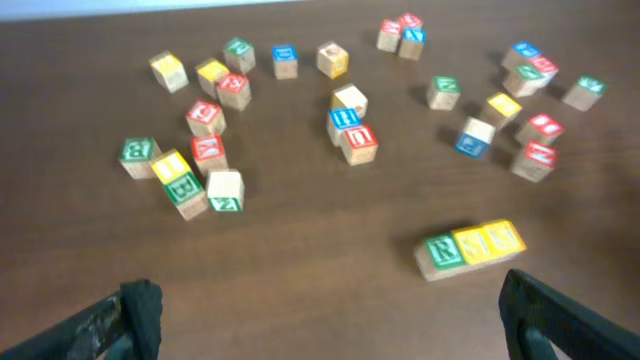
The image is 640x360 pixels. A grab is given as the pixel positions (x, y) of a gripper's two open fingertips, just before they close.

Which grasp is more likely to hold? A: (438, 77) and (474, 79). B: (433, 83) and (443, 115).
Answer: B

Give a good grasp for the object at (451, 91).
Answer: [[417, 93], [462, 107]]

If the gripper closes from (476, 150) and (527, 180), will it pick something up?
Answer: No

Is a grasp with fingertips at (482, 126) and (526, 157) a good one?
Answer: No

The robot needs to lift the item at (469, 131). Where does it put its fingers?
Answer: [[449, 133], [491, 152]]

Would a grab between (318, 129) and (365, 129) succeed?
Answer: Yes

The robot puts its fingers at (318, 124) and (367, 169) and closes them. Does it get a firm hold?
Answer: Yes

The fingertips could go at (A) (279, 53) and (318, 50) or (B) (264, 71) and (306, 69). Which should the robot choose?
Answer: B

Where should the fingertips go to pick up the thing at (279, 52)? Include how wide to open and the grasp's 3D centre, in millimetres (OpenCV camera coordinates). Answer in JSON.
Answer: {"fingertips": [[266, 69], [303, 66]], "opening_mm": 52, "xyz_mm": [-50, -159, 458]}

